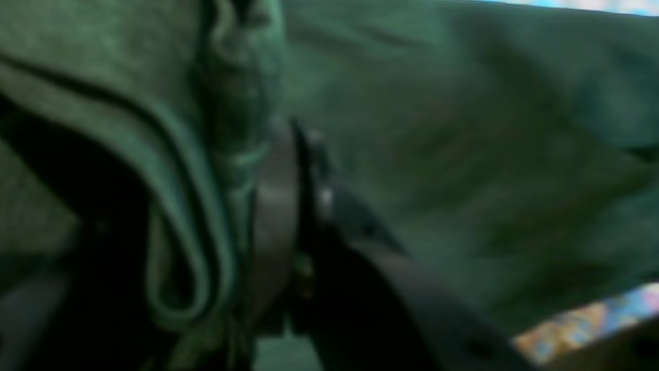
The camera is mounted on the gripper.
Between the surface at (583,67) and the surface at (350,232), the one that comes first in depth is the surface at (350,232).
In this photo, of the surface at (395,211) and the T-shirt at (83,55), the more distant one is the surface at (395,211).
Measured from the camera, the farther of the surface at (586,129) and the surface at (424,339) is the surface at (586,129).
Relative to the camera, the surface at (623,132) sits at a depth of 30.5cm.
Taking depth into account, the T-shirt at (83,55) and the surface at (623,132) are 29.7cm apart.
